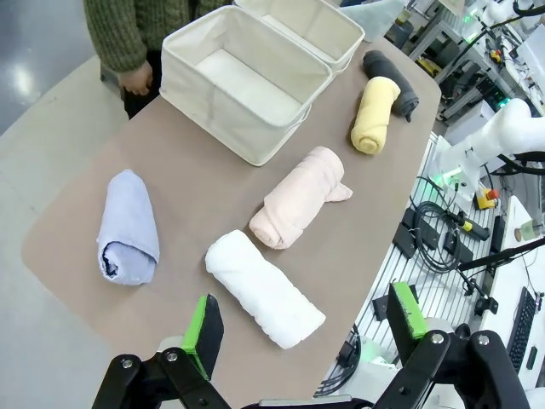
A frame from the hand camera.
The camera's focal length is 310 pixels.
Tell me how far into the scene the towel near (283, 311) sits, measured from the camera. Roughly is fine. about 46 cm
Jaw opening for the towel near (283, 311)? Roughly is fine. about 8 cm
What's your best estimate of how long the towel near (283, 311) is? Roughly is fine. about 21 cm
